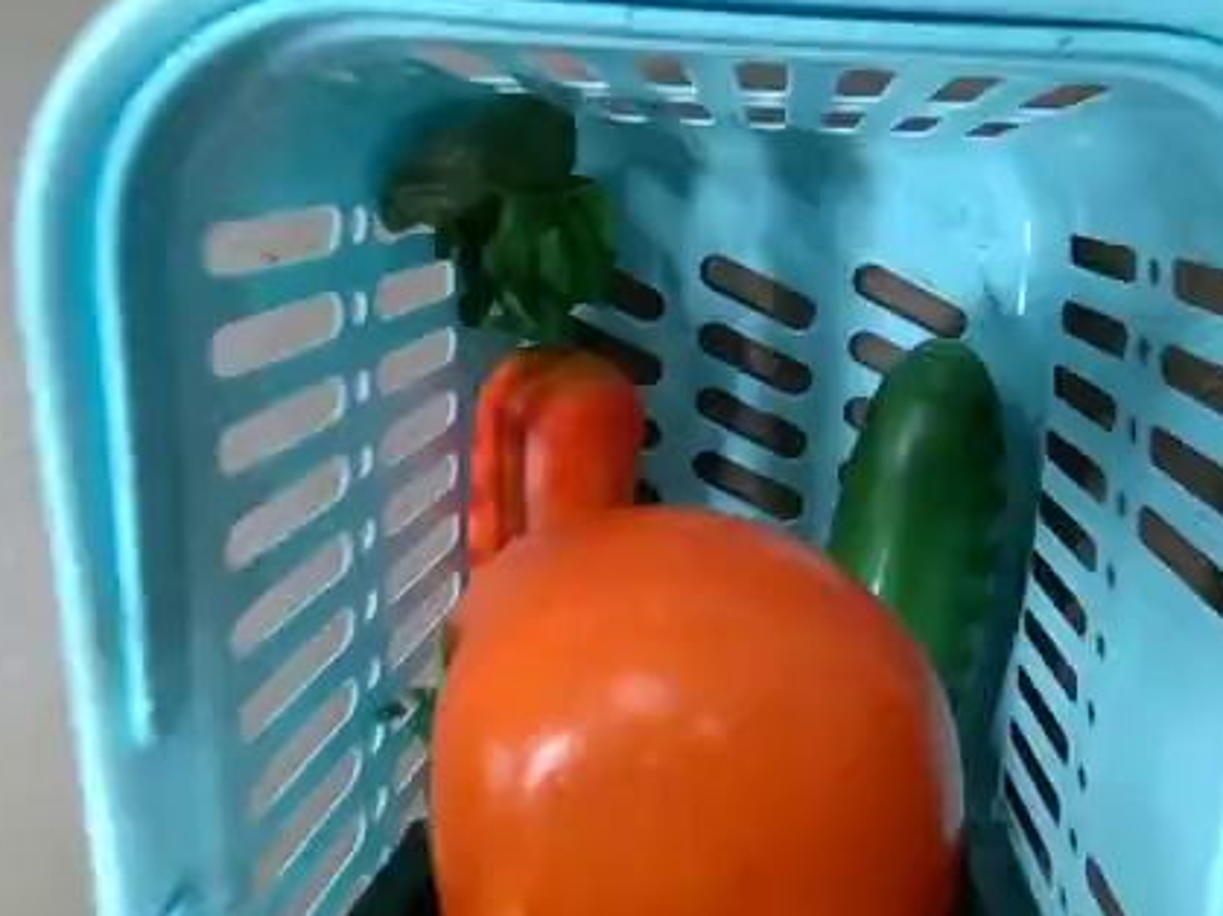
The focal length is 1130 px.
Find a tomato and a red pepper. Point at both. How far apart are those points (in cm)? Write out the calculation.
Tomato: pixel (699, 812), depth ≈ 12.0 cm
Red pepper: pixel (556, 412), depth ≈ 27.5 cm
Offset in the image plane ≈ 6.7 cm
Depth offset = 27.5 − 12.0 = 15.5 cm
Distance = √(offset in the image plane² + depth offset²) = √(6.7² + 15.5²) = 16.9 cm
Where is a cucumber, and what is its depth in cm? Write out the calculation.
Position in the image: (920, 500)
Opposite edges: (838, 503), (995, 538)
Span in the image = √((995 − 838)² + (538 − 503)²) = 161 px
Real span ≈ 4.1 cm
Distance from the camera = focal length × real span ÷ span in the image = 1130 × 4.1 ÷ 161 = 28.8 cm
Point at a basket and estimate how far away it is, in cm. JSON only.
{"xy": [1133, 176], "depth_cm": 22.5}
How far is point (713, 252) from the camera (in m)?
0.30
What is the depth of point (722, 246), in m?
0.30
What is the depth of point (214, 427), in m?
0.18
